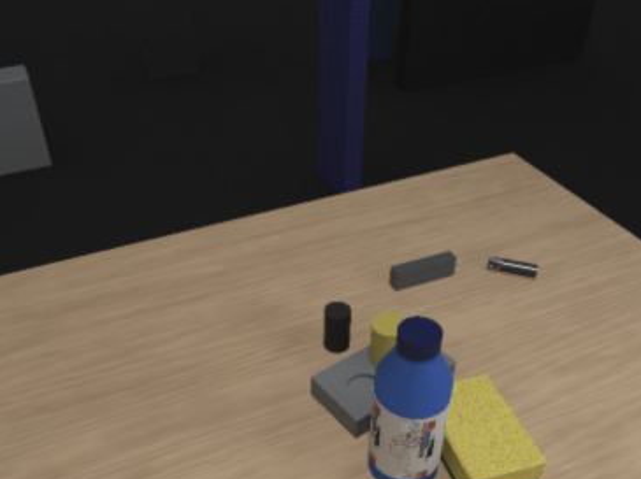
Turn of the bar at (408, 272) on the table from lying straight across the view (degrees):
24 deg
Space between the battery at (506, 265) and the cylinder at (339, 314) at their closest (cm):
19 centimeters
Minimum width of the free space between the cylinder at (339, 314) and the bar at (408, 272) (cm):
9 centimeters
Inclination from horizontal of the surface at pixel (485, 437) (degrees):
0 deg
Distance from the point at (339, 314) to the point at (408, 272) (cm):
12 centimeters
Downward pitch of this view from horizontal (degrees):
35 deg
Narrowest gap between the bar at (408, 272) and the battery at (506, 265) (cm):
4 centimeters
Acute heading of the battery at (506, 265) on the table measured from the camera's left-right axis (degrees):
19 deg
